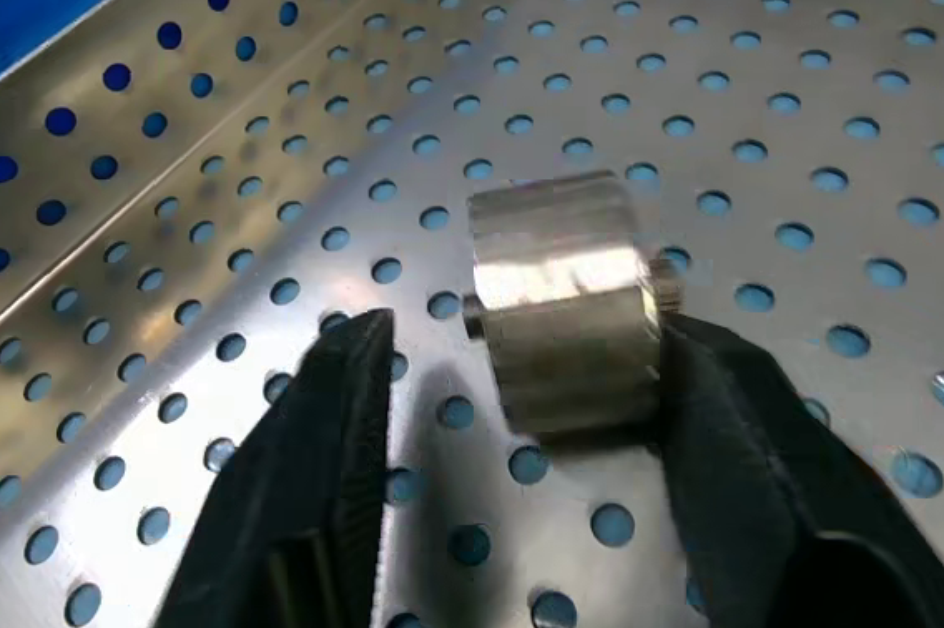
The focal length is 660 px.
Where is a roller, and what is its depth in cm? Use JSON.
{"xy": [562, 299], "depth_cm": 8.9}
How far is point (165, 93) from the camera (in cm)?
15.2
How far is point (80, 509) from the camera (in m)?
0.117
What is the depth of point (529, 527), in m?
0.097
